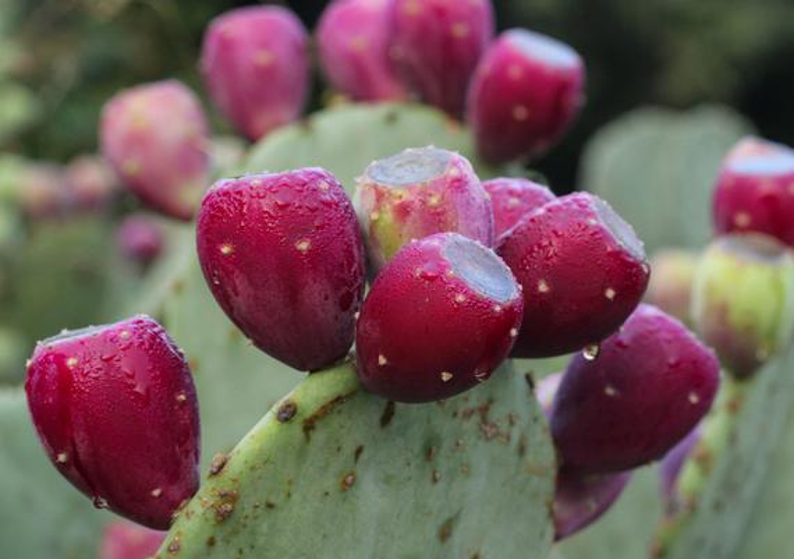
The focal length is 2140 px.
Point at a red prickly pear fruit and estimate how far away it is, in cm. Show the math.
Position in the image: (120, 416)
Endpoints: (75, 332), (170, 522)
Apparent size = √((170 − 75)² + (522 − 332)²) = 212 px
Physical size ≈ 6.1 cm
Distance = focal length × physical size ÷ apparent size = 2140 × 6.1 ÷ 212 = 61.6 cm
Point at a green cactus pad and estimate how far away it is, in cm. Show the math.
Position in the image: (379, 478)
Endpoints: (181, 512), (552, 459)
Apparent size = √((552 − 181)² + (512 − 459)²) = 375 px
Physical size ≈ 11.2 cm
Distance = focal length × physical size ÷ apparent size = 2140 × 11.2 ÷ 375 = 63.9 cm
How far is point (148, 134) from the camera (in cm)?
94.4
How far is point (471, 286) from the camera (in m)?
0.593
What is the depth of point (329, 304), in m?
0.619
